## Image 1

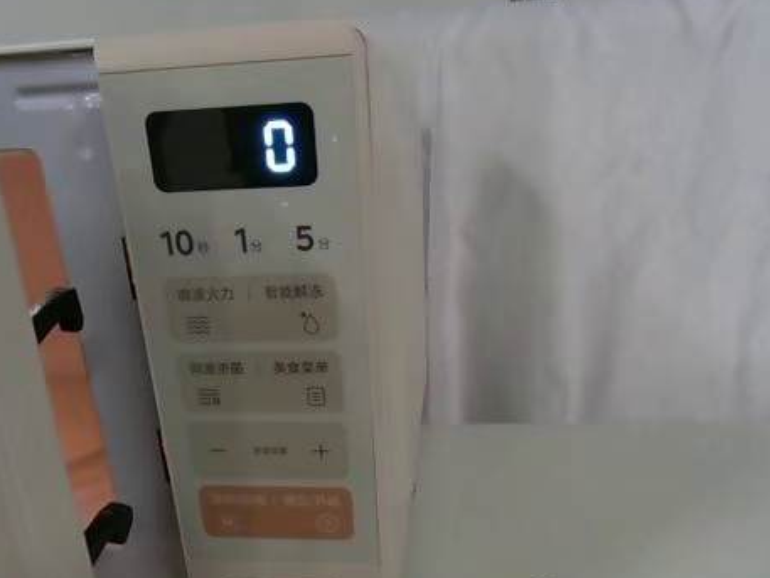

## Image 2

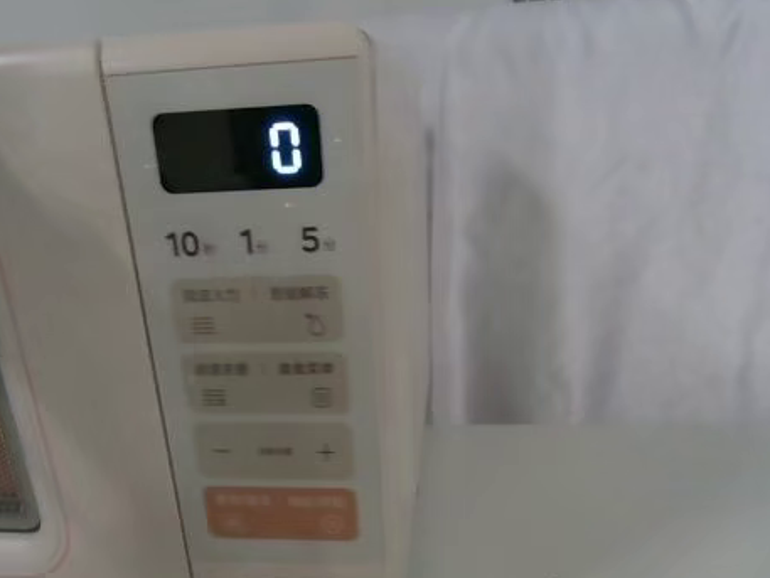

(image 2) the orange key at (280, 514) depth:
0.252 meters
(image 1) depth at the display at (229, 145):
0.203 meters
